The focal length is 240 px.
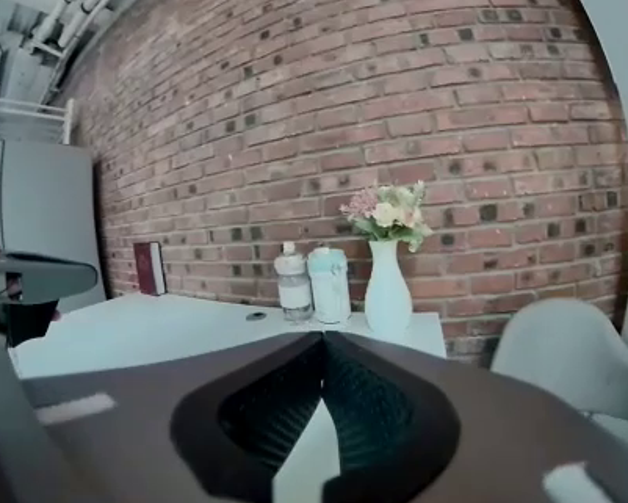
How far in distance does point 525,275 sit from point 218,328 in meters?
0.793

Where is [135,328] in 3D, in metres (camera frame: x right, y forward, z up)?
(-0.521, 0.606, -0.241)

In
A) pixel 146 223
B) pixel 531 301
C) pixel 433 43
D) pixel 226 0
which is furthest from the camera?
pixel 146 223

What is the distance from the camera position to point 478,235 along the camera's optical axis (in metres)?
0.492

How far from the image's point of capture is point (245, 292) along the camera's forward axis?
2.522ft

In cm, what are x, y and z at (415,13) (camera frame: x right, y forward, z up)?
(27.0, 40.2, 62.0)

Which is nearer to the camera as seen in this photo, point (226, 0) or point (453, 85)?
point (453, 85)

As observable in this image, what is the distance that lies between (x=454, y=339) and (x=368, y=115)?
2.054 ft

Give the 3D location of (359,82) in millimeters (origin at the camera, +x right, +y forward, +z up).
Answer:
(116, 505, 432)

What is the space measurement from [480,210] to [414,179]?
176 millimetres

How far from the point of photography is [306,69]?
0.545 metres

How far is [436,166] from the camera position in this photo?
492 millimetres

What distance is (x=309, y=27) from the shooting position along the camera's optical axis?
0.509 meters

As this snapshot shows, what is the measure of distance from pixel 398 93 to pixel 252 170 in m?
0.461

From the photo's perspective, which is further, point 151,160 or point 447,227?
point 151,160

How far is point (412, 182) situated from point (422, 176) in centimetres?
2.7

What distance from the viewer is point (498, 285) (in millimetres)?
496

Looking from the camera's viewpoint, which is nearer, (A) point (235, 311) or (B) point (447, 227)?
(B) point (447, 227)

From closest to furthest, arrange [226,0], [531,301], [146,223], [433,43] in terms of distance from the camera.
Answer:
1. [433,43]
2. [531,301]
3. [226,0]
4. [146,223]

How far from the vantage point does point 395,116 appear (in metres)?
0.497

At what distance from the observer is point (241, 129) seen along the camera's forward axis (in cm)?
65.5

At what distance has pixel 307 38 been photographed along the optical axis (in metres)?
0.520

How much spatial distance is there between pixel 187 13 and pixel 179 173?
0.749 m
